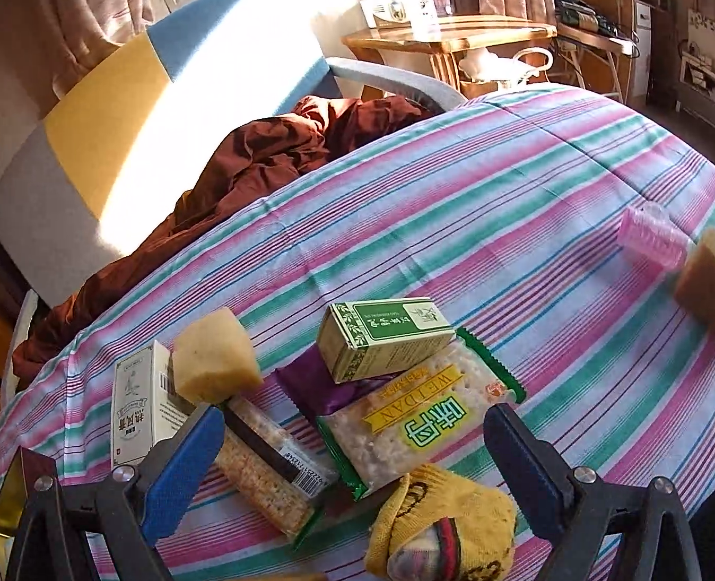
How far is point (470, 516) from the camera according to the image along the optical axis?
109 millimetres

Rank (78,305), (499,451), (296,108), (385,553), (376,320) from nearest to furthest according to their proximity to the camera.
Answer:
(499,451)
(385,553)
(376,320)
(78,305)
(296,108)

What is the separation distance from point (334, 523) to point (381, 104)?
0.56 m

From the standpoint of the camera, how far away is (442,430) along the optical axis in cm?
14.8

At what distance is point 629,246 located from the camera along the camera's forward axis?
19.8 centimetres

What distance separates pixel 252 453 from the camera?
0.17 m

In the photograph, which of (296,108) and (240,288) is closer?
(240,288)

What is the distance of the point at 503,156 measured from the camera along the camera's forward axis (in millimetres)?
303

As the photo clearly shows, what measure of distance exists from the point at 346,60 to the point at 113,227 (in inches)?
31.03

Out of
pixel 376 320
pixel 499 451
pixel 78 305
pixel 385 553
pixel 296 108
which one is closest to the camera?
pixel 499 451

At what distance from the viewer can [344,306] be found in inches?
6.59

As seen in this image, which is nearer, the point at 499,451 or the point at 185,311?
the point at 499,451

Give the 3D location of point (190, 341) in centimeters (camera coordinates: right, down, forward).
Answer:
(-12.2, 3.6, 21.4)

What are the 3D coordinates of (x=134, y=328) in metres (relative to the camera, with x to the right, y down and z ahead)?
(-0.250, 0.039, 0.301)

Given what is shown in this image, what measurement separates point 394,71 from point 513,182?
1.531 feet

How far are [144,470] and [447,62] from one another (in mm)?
888

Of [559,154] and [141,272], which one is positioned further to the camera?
[141,272]

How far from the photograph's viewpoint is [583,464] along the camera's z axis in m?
0.13

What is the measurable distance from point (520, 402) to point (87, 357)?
1.493 ft

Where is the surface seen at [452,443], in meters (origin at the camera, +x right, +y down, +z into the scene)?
(0.050, 0.078, 0.150)

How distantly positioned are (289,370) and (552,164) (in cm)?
31.8

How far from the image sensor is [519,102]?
0.37 metres

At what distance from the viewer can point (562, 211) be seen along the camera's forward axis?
23.9 centimetres
